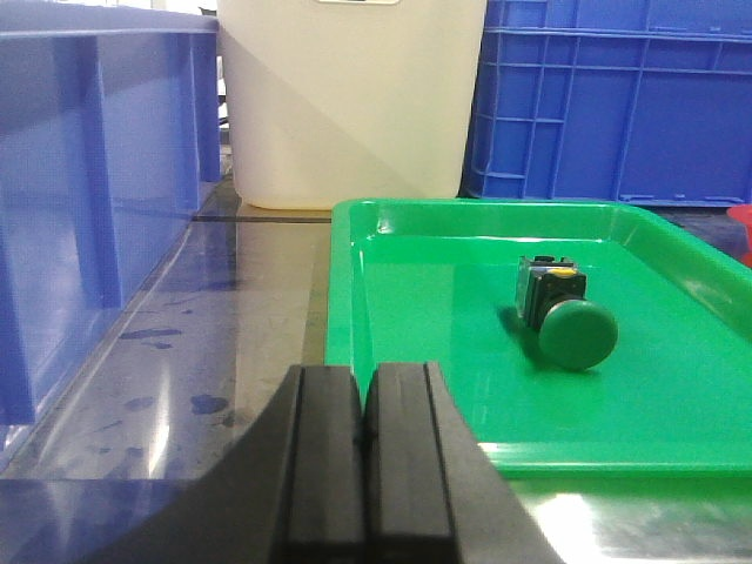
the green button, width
3.7 centimeters
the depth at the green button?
28.5 centimeters
